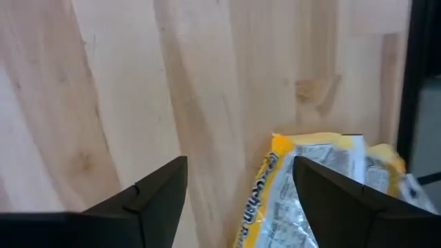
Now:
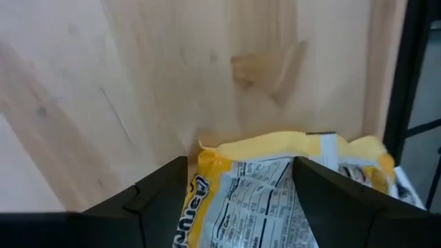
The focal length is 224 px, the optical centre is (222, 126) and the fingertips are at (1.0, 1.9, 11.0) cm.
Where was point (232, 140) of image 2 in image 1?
[292, 134]
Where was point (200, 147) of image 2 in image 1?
[272, 135]
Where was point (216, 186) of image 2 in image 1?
[280, 163]
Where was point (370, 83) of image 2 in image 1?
[383, 106]
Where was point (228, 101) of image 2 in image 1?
[291, 109]
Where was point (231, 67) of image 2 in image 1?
[295, 88]
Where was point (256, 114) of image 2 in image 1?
[307, 118]
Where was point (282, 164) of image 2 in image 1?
[327, 149]
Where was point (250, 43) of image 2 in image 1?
[307, 74]
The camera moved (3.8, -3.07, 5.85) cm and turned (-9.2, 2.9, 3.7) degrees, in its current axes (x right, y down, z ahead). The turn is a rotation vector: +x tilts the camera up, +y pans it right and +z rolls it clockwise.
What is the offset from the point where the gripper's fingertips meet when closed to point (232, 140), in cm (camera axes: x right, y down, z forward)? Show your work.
Same point in image 1: (292, 134)
Lens distortion: small
Corrected for the turn = (292, 134) rotated by (9.2, -2.9, -3.7) degrees = (279, 94)
Disparity in x = 279 - 232 = 47 px
Pixels from centre = 279 - 222 = 57 px
Depth = (focal length * move right - pixels from centre * move ahead) / disparity = (224 * 3.8 - 57 * 5.85) / 47 = (851.2 - 333.45) / 47 = 517.75 / 47 = 11.0 cm
Right of the camera = (x - centre x) * depth / focal length = (232 - 222) * 11.0 / 224 = 0.5 cm
Down from the camera = (y - centre y) * depth / focal length = (140 - 126) * 11.0 / 224 = 0.7 cm
From the fingertips = (right, down, depth) - fingertips = (0.5, 0.7, 11.0) - (1.0, 1.9, 11.0) = (-0.5, -1.2, 0.0) cm
Between the fingers? maybe
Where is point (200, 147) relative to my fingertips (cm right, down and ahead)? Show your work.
Same point in image 1: (272, 135)
Lens distortion: small
Corrected for the turn = (272, 135) rotated by (9.2, -2.9, -3.7) degrees = (260, 96)
Disparity in x = 260 - 200 = 60 px
Pixels from centre = 260 - 222 = 38 px
Depth = (focal length * move right - pixels from centre * move ahead) / disparity = (224 * 3.8 - 38 * 5.85) / 60 = (851.2 - 222.3) / 60 = 628.9 / 60 = 10.5 cm
Right of the camera = (x - centre x) * depth / focal length = (200 - 222) * 10.5 / 224 = -1.0 cm
Down from the camera = (y - centre y) * depth / focal length = (147 - 126) * 10.5 / 224 = 1.0 cm
From the fingertips = (right, down, depth) - fingertips = (-1.0, 1.0, 10.5) - (1.0, 1.9, 11.0) = (-2.0, -0.9, -0.5) cm
Between the fingers? maybe
